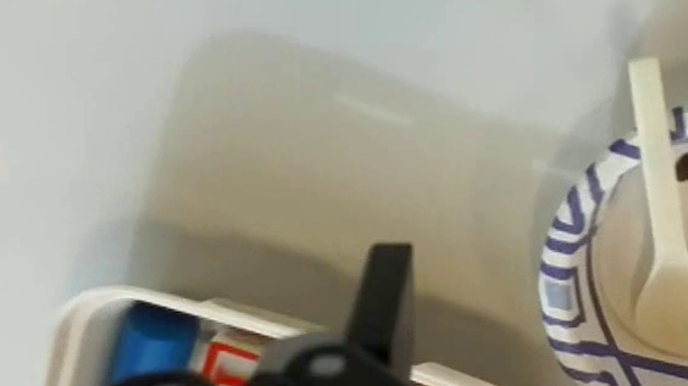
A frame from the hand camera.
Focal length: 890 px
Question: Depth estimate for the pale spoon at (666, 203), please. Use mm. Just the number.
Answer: 321

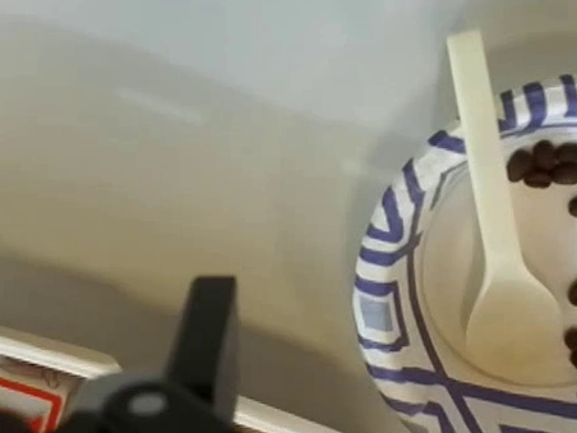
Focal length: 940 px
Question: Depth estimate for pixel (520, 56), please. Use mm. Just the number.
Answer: 320

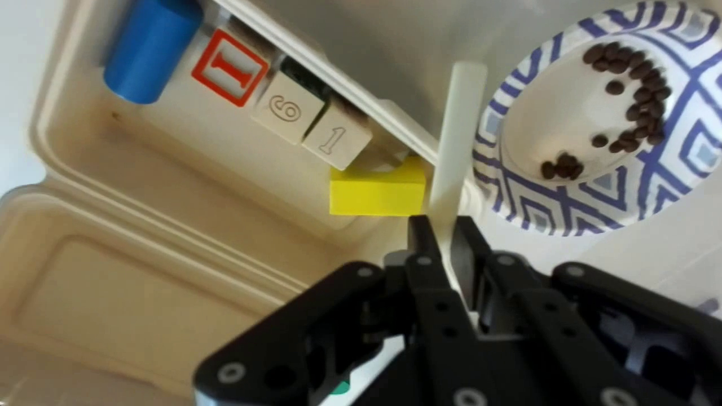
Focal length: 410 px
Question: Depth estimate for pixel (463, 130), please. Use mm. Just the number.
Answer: 146

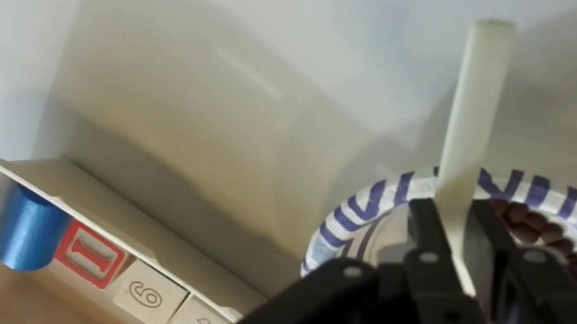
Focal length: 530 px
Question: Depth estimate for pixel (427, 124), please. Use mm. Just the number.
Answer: 216

